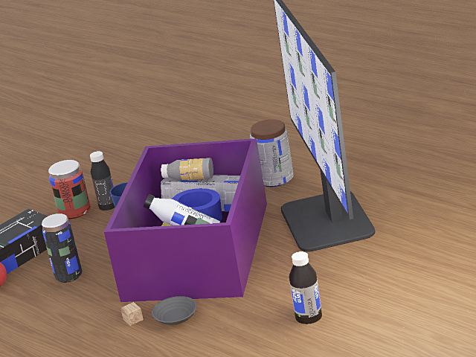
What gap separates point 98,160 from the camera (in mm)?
2709

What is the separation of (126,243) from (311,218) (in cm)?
45.7

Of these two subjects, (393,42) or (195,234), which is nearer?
(195,234)

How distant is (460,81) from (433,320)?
43.40 inches

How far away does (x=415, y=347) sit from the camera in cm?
210.6

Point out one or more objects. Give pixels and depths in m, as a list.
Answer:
- jar (61, 248): 2.450 m

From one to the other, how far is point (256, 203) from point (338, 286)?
12.53 inches

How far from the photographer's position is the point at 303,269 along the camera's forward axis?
2.178 meters

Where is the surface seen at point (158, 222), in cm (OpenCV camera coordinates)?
(-18.5, 10.2, 266.3)

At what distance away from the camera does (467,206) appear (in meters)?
2.523

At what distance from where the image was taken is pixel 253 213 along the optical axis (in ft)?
8.228

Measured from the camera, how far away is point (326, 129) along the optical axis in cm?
229.5

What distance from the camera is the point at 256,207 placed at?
8.324ft

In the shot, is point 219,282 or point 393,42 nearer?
point 219,282

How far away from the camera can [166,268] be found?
2.336 m

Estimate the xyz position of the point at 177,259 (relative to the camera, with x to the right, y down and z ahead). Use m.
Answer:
(-0.122, 0.164, 2.321)

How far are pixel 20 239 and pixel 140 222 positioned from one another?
0.277m

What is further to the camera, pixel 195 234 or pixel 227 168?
pixel 227 168
